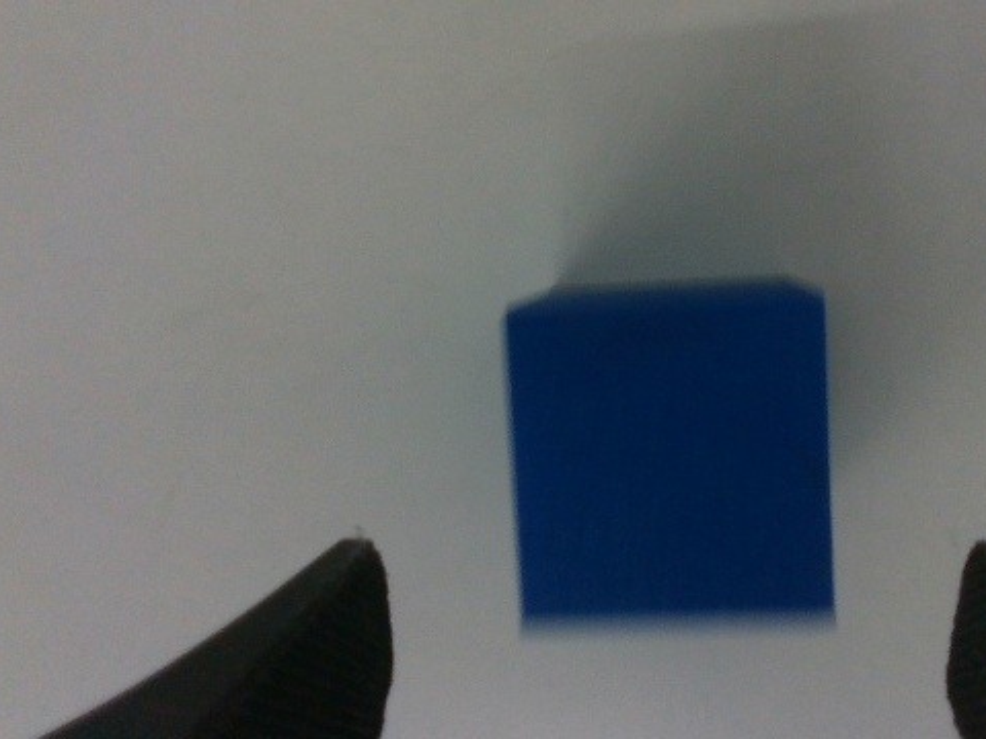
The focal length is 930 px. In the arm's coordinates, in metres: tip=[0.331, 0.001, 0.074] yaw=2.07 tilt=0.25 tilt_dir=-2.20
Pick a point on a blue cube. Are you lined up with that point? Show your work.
Blue cube: pixel (670, 382)
Where the gripper would land: (679, 553)
Offset right in the image: about -0.002 m
Offset up in the image: about 0.026 m
Image right, in the arm's axes = (cos(yaw), sin(yaw)) = (cos(2.07), sin(2.07)) = (-0.479, 0.878)
Image up, in the arm's axes = (-sin(yaw), cos(yaw)) = (-0.878, -0.479)
Move = offset right * image right + offset up * image up = -0.002 * (-0.479, 0.878) + 0.026 * (-0.878, -0.479) = (-0.022, -0.014) m
Target = tip + move = (0.331, 0.001) + (-0.022, -0.014) = (0.309, -0.013) m
Distance to move = sqrt((-0.022)^2 + (-0.014)^2) = 0.026 m
Lined up (within 0.02 m)? 0.026 >= 0.02, so no
